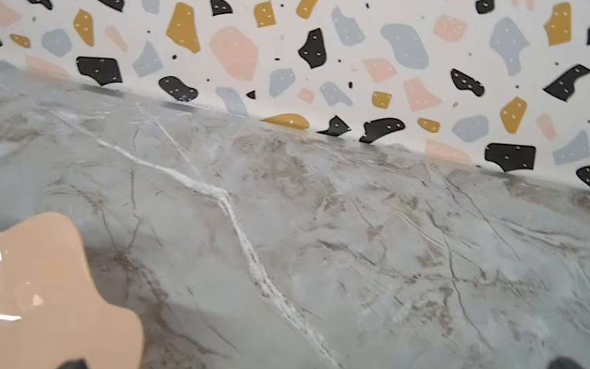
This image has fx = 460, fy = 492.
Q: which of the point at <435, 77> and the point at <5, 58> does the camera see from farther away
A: point at <5, 58>
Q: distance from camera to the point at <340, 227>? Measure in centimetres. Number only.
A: 41.2
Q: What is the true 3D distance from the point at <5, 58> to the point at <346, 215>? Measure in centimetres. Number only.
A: 47.2
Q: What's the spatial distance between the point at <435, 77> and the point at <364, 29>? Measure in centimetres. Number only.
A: 9.1
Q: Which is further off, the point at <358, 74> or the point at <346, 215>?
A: point at <358, 74>
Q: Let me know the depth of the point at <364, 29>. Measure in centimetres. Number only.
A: 47.4
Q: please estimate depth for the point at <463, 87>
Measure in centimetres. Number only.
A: 48.7
